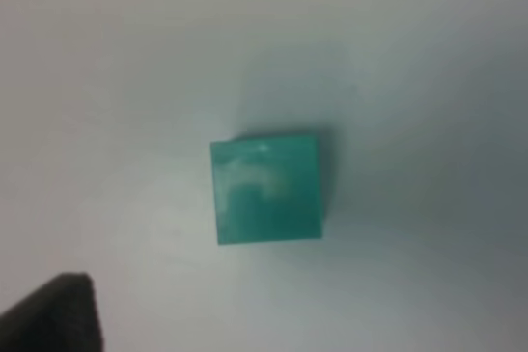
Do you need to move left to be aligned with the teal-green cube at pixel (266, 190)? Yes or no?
yes
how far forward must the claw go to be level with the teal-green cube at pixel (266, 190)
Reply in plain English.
The remaining forward travel before the fingers are even with the teal-green cube at pixel (266, 190) is 3.9 in.
